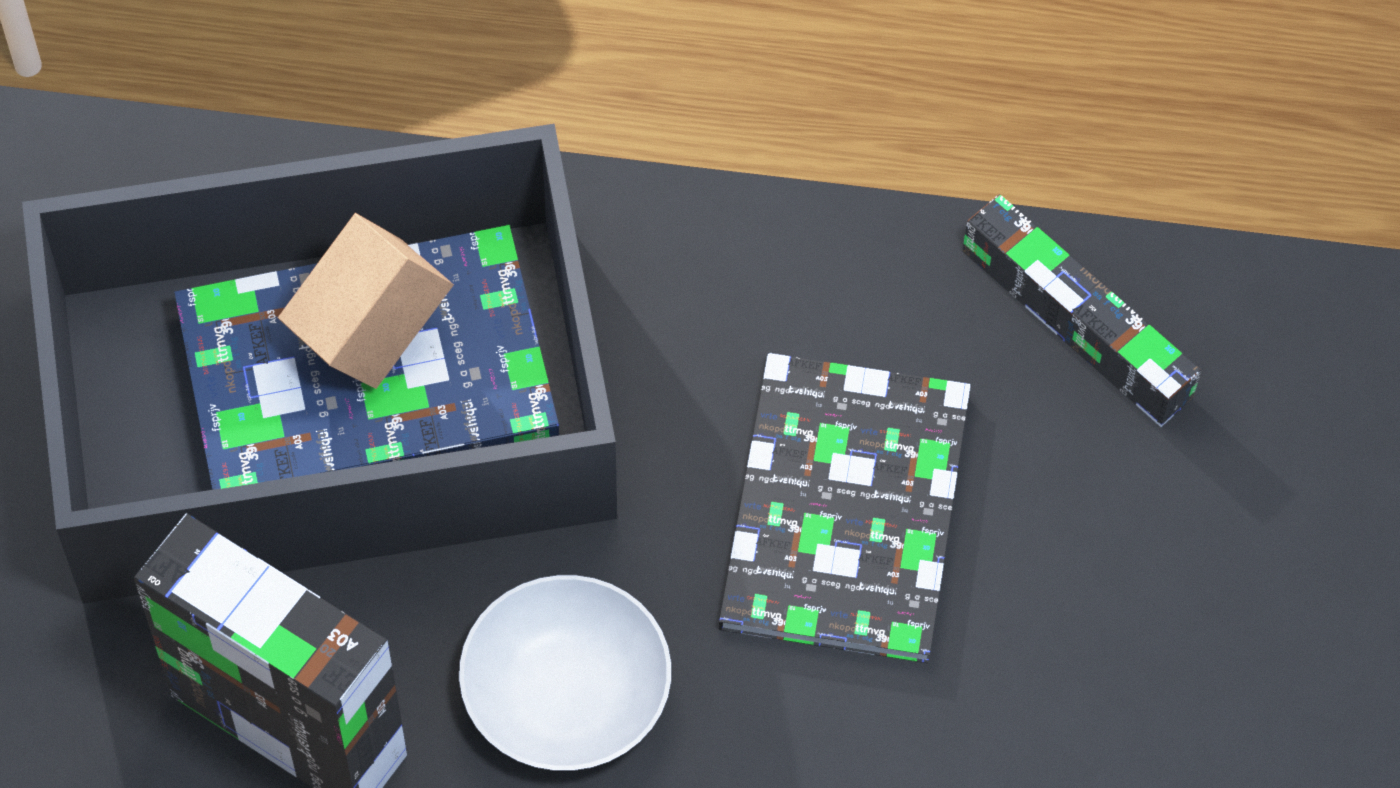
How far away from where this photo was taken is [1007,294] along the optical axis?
8.251 ft

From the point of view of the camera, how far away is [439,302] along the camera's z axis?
2.405 metres

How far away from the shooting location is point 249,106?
11.665ft

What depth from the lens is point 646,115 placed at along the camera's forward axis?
355.6 cm

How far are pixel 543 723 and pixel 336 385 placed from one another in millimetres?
290

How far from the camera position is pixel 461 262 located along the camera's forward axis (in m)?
2.478

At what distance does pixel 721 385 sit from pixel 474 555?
0.730 ft

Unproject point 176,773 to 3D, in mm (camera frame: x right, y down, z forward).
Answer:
(-358, 259, 2330)

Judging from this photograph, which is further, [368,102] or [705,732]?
[368,102]

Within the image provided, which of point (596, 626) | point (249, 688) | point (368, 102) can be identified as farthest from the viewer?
point (368, 102)

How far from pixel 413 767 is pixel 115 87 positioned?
142.1 centimetres

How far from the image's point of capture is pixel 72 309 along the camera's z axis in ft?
8.190

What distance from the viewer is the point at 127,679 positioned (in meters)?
2.362

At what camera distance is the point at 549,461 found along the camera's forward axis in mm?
2327

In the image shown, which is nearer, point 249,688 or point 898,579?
point 249,688

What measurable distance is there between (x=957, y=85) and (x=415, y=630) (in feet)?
4.509

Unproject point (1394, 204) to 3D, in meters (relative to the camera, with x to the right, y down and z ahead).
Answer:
(0.716, -0.195, 3.515)
